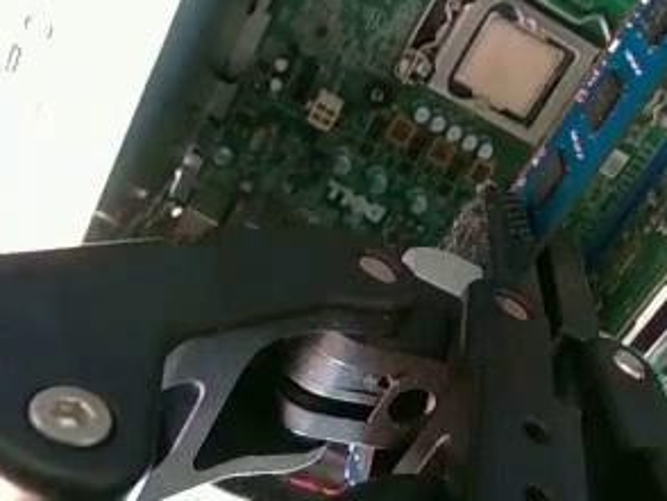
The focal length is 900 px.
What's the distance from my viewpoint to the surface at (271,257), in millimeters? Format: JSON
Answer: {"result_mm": 111}
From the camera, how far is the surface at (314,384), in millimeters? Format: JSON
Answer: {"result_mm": 115}
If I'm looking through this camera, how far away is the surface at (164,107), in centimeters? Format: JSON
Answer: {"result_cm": 27.2}
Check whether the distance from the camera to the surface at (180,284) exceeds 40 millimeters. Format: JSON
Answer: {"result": true}
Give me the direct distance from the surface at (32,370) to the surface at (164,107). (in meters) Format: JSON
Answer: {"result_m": 0.200}
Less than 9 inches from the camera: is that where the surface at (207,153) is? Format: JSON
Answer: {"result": false}
